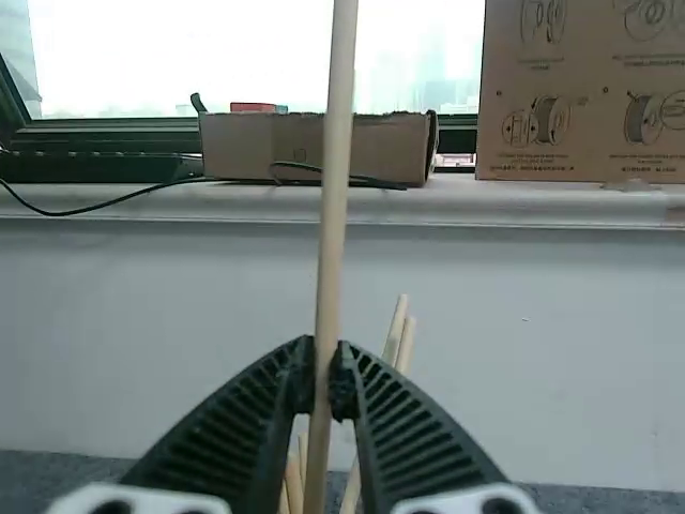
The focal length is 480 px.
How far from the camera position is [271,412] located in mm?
97

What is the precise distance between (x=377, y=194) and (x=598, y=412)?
0.28 meters

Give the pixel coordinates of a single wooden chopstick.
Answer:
[340, 161]

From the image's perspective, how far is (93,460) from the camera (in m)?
0.48

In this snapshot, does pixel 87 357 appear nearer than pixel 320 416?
No

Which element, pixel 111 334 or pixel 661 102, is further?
pixel 111 334

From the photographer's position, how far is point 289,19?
65.4cm

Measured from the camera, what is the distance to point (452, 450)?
0.09 m

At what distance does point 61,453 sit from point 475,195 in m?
0.47

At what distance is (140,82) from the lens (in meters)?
0.73

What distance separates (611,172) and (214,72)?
1.805ft

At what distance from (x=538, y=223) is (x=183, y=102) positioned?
0.58 meters

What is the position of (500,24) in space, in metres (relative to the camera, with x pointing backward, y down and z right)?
(-0.393, -0.189, 0.117)

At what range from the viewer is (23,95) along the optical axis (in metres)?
0.76

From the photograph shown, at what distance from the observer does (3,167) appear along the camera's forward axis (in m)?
0.42

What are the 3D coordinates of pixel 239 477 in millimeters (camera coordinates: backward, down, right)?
(-81, 37, -19)

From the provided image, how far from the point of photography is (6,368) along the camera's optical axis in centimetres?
48.5

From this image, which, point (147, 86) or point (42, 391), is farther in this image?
point (147, 86)
